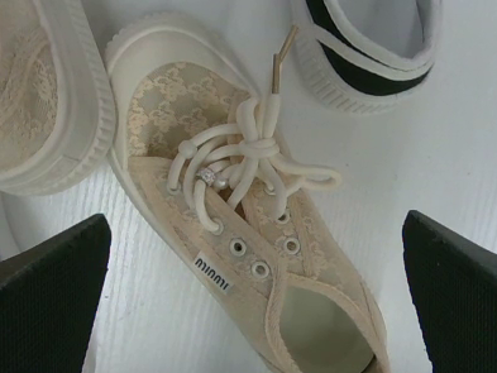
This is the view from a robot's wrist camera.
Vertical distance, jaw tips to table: 16.8 cm
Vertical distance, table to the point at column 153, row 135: 4.6 cm
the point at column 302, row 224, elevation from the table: 6.4 cm
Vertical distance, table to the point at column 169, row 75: 4.6 cm
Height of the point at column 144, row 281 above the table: 0.0 cm
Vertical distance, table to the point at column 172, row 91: 4.6 cm
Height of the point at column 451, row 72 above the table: 0.0 cm
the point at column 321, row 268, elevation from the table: 7.0 cm
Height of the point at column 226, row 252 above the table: 6.6 cm
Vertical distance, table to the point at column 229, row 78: 4.5 cm
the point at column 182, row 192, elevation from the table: 5.5 cm
